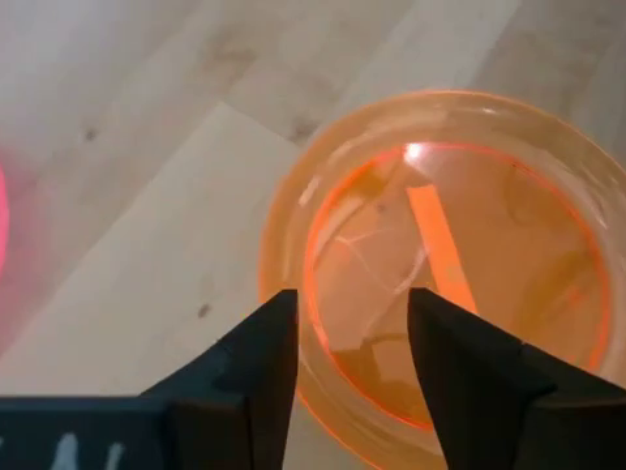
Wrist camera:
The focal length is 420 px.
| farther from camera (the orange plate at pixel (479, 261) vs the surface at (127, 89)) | the surface at (127, 89) |
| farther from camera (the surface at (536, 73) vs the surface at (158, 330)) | the surface at (536, 73) |
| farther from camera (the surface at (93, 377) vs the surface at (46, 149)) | the surface at (46, 149) |
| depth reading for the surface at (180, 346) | 15.8 centimetres |
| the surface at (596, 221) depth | 17.4 centimetres |
